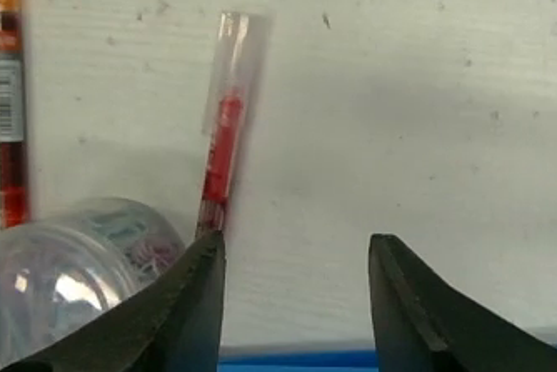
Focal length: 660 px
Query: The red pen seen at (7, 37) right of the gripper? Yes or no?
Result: no
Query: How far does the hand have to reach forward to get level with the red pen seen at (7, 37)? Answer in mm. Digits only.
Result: 108
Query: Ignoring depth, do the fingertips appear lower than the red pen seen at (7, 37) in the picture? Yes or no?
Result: yes
